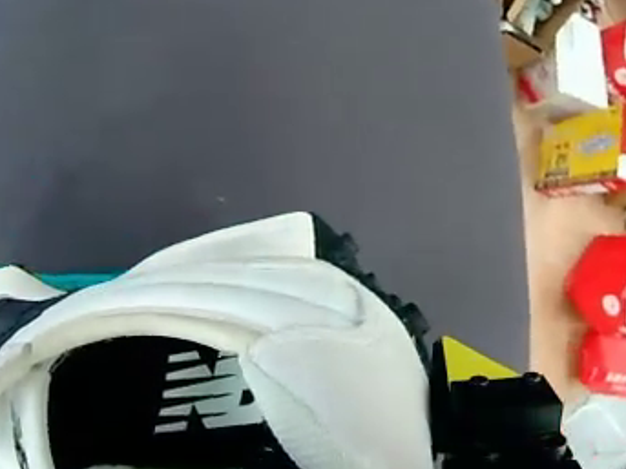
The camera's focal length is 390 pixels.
Of the surface at (599, 418) and the surface at (493, 137), the more distant from the viewpoint is the surface at (599, 418).
The camera sees the surface at (141, 229) at a depth of 13.2in.
distance from the surface at (599, 418) to the surface at (110, 185) is roughly 77.2in
The distance from the camera to the surface at (462, 247) is 15.1in.
The depth at the surface at (110, 185) is 13.0in.
From where the picture was taken, the surface at (577, 201) is about 49.5in away.
The segment joining the surface at (577, 201) and the surface at (97, 163) has a length of 61.1in.
